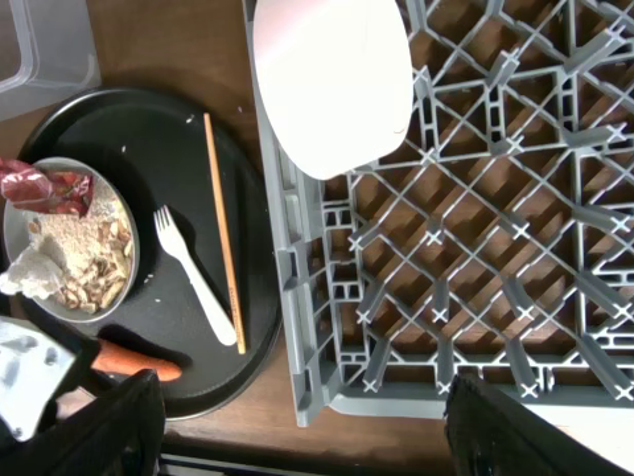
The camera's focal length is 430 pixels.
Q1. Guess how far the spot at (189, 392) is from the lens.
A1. 47.5 centimeters

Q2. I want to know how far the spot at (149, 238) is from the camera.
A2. 45.8 centimeters

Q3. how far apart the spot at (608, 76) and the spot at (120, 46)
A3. 44.1 centimeters

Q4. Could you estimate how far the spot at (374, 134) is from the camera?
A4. 23.2 centimeters

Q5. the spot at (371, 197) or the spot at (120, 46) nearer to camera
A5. The spot at (371, 197)

